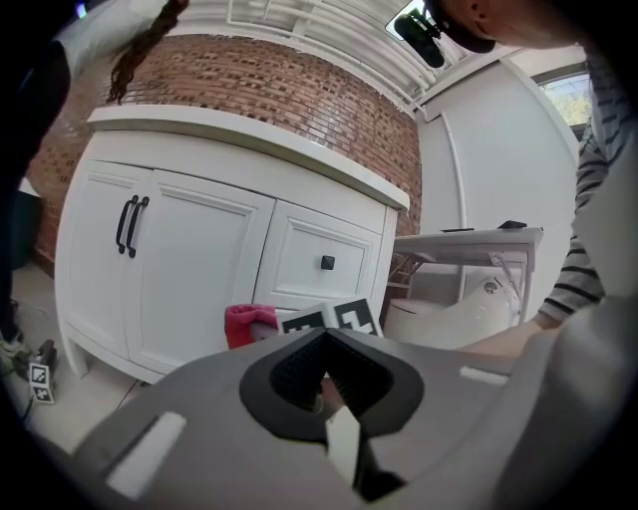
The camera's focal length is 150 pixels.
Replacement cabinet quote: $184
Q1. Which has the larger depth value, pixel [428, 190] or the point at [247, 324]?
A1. pixel [428, 190]

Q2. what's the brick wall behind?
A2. the white cabinet

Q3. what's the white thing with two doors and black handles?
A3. a cabinet

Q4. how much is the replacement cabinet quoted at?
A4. $184

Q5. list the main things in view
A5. cabinet, brick wall, table, people, gripper, black and white markers

